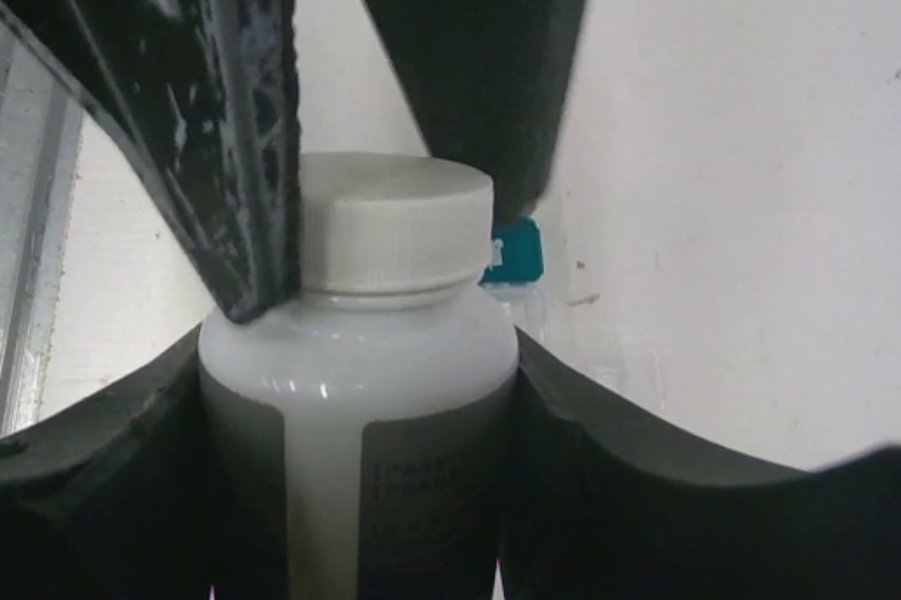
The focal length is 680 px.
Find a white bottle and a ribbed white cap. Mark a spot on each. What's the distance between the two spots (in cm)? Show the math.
White bottle: pixel (356, 405), depth ~ 9.5 cm
Ribbed white cap: pixel (394, 224), depth ~ 9.2 cm
Offset in the image plane ~ 2.6 cm
Depth offset = 9.5 - 9.2 = 0.3 cm
Total distance = sqrt(offset in the image plane**2 + depth offset**2) = sqrt(2.6**2 + 0.3**2) = 2.6 cm
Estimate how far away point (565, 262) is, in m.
0.31
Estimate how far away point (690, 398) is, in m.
0.29
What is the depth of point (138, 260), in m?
0.30
